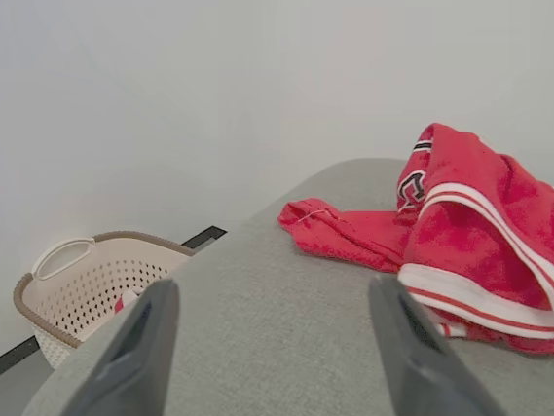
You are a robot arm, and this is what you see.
Pixel <516, 196> is how far from the camera? Answer in a sentence.
Answer:
The depth of pixel <516, 196> is 13.1 in.
Estimate the extra distance from the camera to pixel <29, 46> compared with pixel <443, 406>. Answer in a sentence.
Answer:
Along the viewing axis, pixel <29, 46> lies beyond pixel <443, 406> by 21.9 in.
Measure how far pixel <431, 379> and pixel <423, 279> are from each other. Answer in a sentence.
Answer:
A string stretched from pixel <431, 379> to pixel <423, 279> would measure 8.9 in.
Camera distance of pixel <477, 263>? Answer in a sentence.
Answer:
In camera coordinates, pixel <477, 263> has a depth of 11.5 in.
From where the camera is, is pixel <423, 279> the more distant one compared to pixel <431, 379>? (yes/no)
Answer:
yes
How distant is pixel <477, 263> from pixel <516, 196>? Answer in a sentence.
Answer:
Pixel <477, 263> lies at a distance from pixel <516, 196> of about 2.9 in.
